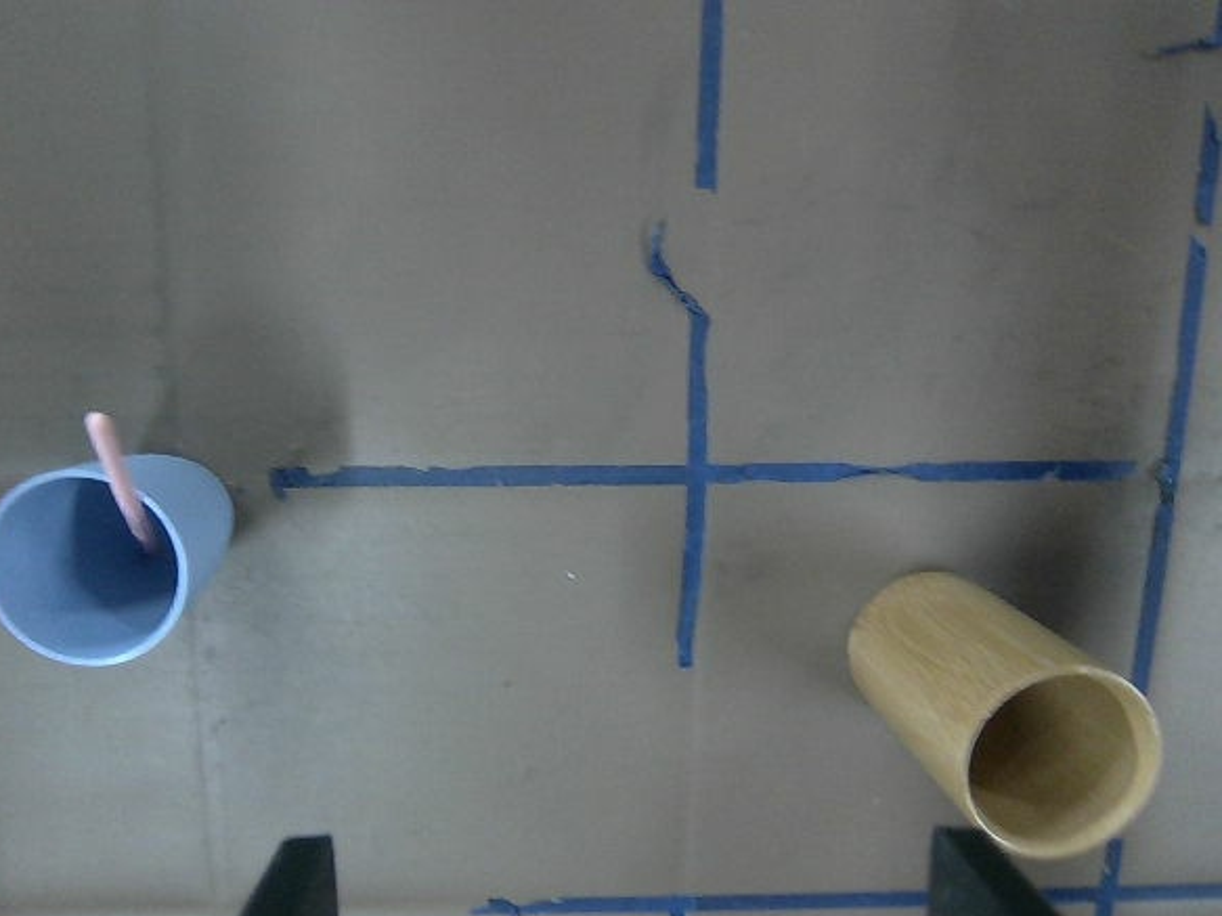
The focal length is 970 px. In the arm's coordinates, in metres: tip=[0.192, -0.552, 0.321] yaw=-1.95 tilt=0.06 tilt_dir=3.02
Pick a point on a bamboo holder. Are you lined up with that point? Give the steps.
Bamboo holder: at (1038, 738)
Going straight down, the gripper lands at: (571, 522)
Gap right in the image: about 0.212 m
Gap up in the image: about -0.096 m
Image right, in the arm's axes = (cos(yaw), sin(yaw)) = (cos(-1.95), sin(-1.95)) = (-0.370, -0.929)
Image up, in the arm's axes = (-sin(yaw), cos(yaw)) = (0.929, -0.370)
Move = gap right * image right + gap up * image up = 0.212 * (-0.370, -0.929) + (-0.096) * (0.929, -0.370) = (-0.168, -0.161) m
Target = tip + move = (0.192, -0.552) + (-0.168, -0.161) = (0.024, -0.713) m
Length of the move = sqrt((-0.168)^2 + (-0.161)^2) = 0.233 m
Lined up (within 0.02 m)? 0.233 >= 0.02, so no
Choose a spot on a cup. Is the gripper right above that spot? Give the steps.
Cup: at (70, 577)
Going straight down, the gripper lands at: (571, 522)
Gap right in the image: about -0.217 m
Gap up in the image: about -0.009 m
Image right, in the arm's axes = (cos(yaw), sin(yaw)) = (cos(-1.95), sin(-1.95)) = (-0.370, -0.929)
Image up, in the arm's axes = (-sin(yaw), cos(yaw)) = (0.929, -0.370)
Move = gap right * image right + gap up * image up = -0.217 * (-0.370, -0.929) + (-0.009) * (0.929, -0.370) = (0.072, 0.205) m
Target = tip + move = (0.192, -0.552) + (0.072, 0.205) = (0.264, -0.347) m
Length of the move = sqrt(0.072^2 + 0.205^2) = 0.217 m
Lined up (within 0.02 m)? 0.217 >= 0.02, so no
